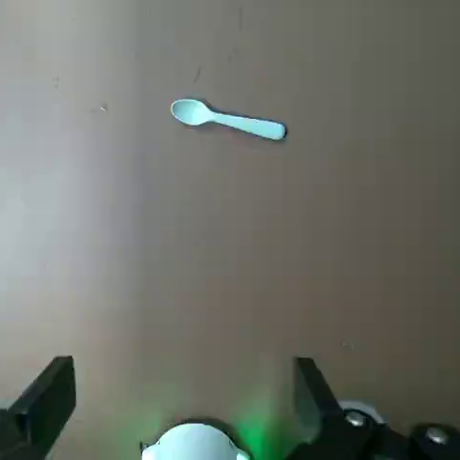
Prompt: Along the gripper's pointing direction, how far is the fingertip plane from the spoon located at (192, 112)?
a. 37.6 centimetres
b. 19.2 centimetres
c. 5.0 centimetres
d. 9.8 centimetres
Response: a. 37.6 centimetres

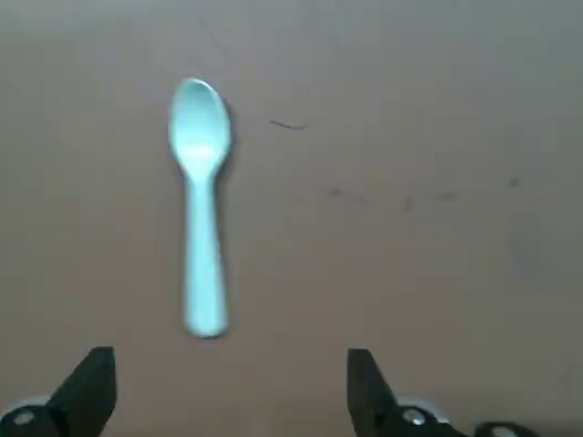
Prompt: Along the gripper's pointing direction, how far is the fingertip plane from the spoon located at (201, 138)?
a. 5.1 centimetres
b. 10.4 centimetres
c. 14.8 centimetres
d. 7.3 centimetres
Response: b. 10.4 centimetres

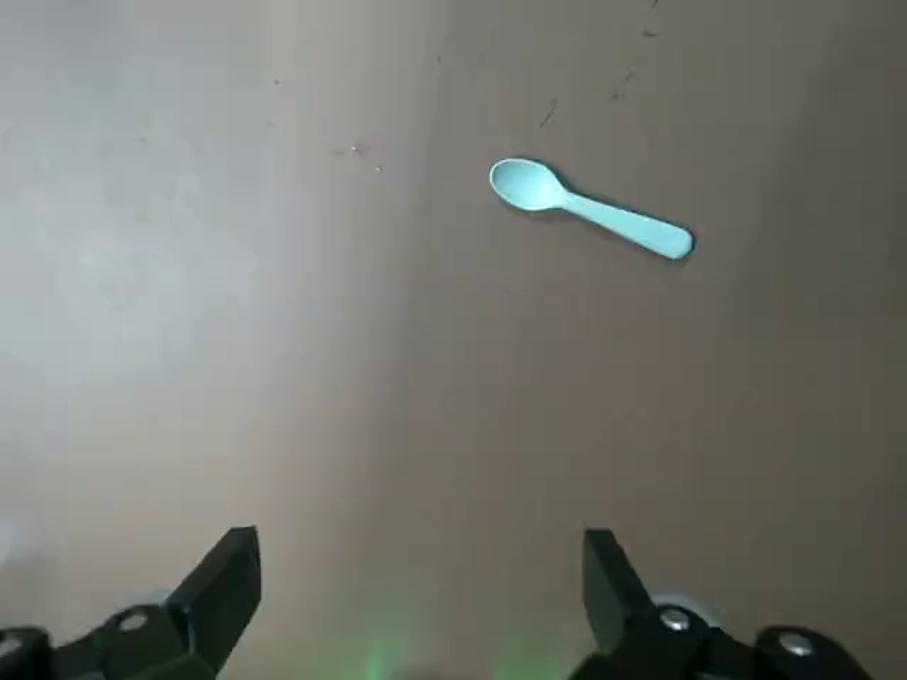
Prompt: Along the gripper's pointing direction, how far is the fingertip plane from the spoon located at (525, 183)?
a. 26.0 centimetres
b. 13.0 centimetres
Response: a. 26.0 centimetres

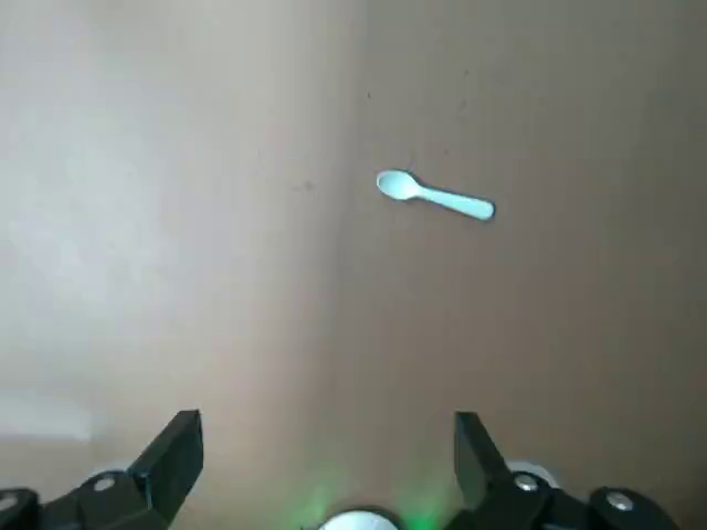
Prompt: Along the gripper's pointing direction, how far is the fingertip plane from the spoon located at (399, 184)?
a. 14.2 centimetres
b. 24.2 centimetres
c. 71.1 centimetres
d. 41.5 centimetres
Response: d. 41.5 centimetres

